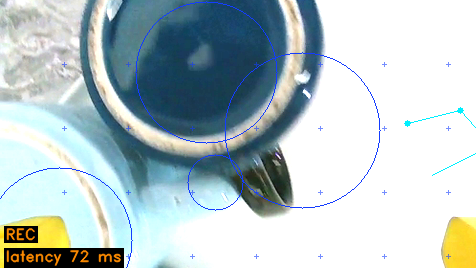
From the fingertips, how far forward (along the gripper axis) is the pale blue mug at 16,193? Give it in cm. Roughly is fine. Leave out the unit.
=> 3
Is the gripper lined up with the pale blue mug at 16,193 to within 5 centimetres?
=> No
